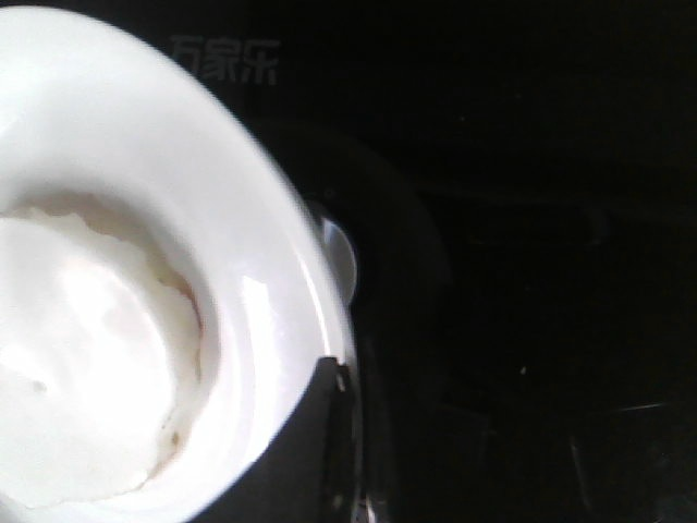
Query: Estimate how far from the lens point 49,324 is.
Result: 136 millimetres
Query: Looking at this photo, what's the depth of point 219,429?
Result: 136 millimetres
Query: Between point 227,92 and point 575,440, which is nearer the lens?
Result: Point 575,440
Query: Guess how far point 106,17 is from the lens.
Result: 204 millimetres
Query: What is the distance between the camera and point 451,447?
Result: 166 millimetres
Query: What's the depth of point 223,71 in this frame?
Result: 187 millimetres
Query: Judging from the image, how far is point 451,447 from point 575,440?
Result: 36 millimetres
